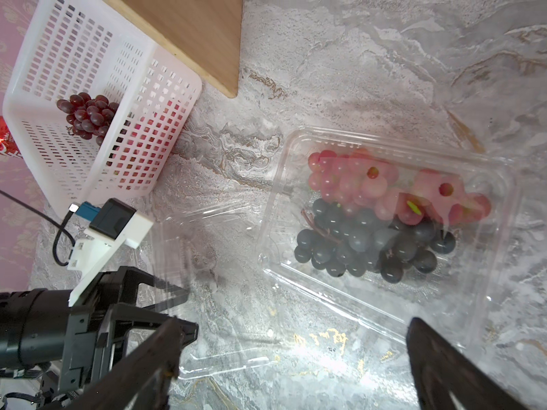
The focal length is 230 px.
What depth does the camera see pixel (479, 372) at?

2.5 inches

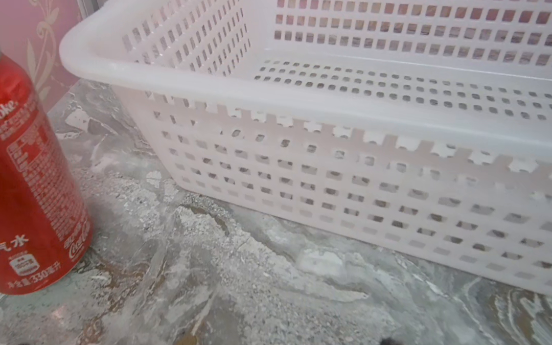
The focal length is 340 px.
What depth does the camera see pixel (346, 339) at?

6.9 inches

